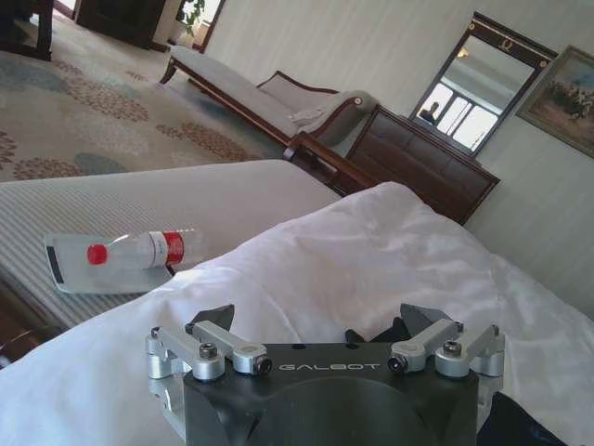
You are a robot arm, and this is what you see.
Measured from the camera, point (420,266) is 871 millimetres away.
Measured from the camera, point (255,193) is 1213 millimetres away.
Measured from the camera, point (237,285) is 386 millimetres away.
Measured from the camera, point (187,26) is 5040 millimetres away.
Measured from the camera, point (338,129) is 3192 millimetres away.
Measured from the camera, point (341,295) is 538 millimetres away.
